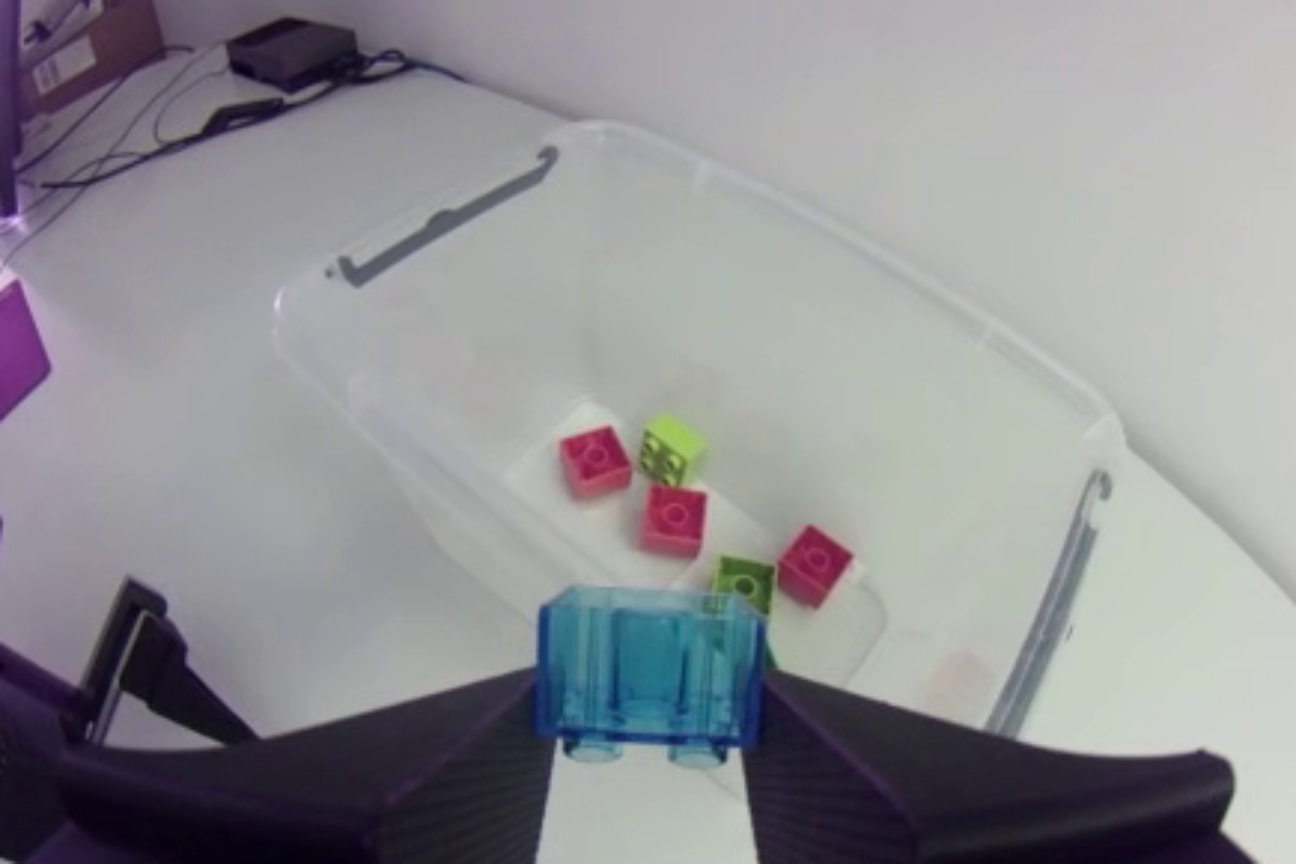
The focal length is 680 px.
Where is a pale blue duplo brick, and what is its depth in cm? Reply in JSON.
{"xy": [656, 671], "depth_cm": 9.4}
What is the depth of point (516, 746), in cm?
8.2
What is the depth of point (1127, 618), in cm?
37.3
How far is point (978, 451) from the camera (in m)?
0.268
